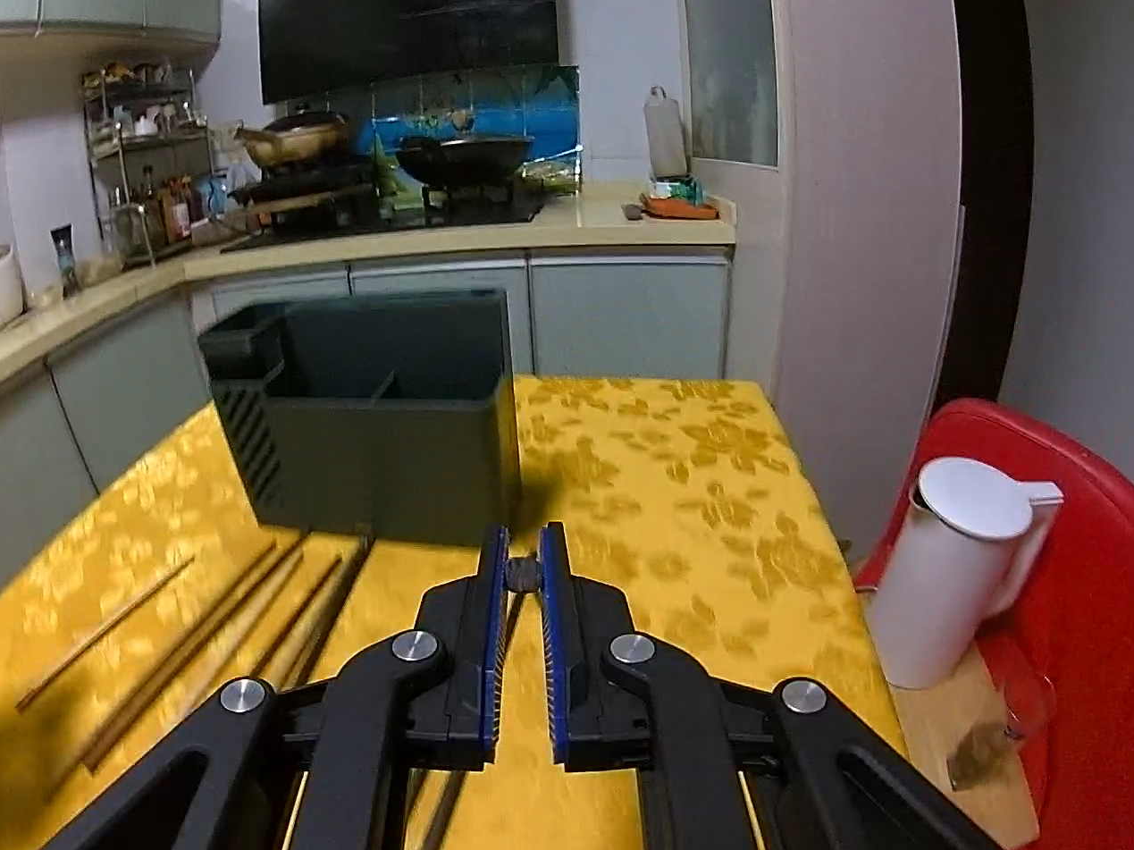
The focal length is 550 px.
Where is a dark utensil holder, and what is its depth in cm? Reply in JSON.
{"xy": [361, 412], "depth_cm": 32.5}
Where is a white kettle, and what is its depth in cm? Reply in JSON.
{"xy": [972, 537], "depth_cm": 35.0}
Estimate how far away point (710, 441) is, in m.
0.470
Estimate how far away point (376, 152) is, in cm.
143.8
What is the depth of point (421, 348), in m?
0.350
